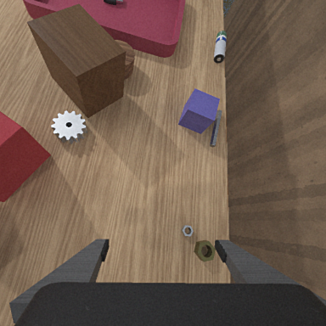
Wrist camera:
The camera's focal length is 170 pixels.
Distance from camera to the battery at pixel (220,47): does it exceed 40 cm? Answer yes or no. no
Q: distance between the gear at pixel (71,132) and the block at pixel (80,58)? 6.6 cm
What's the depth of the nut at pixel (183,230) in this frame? 16.8 cm
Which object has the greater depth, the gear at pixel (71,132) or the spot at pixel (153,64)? the spot at pixel (153,64)
